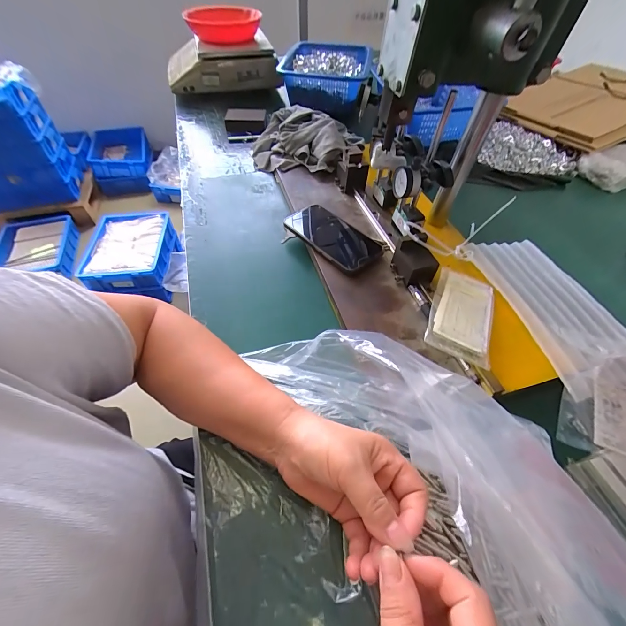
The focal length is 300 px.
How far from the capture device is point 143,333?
31.6 centimetres

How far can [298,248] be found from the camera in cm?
51.2

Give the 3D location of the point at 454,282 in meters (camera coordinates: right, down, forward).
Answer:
(0.196, -0.042, 0.421)

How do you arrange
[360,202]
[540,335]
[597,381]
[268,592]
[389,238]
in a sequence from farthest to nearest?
[360,202] → [389,238] → [540,335] → [597,381] → [268,592]

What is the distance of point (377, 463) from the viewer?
0.792 ft

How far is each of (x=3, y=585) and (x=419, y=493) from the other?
239mm

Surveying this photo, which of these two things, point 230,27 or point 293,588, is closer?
point 293,588

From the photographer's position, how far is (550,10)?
29.2 cm

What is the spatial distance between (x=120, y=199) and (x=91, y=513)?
2.37 meters

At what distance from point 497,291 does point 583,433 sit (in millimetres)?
190

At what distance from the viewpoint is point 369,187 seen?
56.2 centimetres

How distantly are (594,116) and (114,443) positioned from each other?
1.07 m

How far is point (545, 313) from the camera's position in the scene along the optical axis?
402 mm

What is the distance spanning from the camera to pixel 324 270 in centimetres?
45.2

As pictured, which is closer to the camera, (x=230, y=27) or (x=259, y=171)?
(x=259, y=171)

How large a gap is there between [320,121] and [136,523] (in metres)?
0.70

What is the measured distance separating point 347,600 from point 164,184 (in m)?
2.20

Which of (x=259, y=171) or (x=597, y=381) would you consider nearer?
(x=597, y=381)

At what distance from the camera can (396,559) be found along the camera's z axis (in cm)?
19.5

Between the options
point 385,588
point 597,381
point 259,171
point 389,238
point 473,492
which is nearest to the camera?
point 385,588

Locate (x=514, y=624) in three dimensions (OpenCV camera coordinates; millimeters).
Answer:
(151, 234, 229)

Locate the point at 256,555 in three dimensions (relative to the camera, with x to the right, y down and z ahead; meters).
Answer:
(-0.047, 0.202, 0.253)

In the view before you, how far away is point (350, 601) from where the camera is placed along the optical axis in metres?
0.23
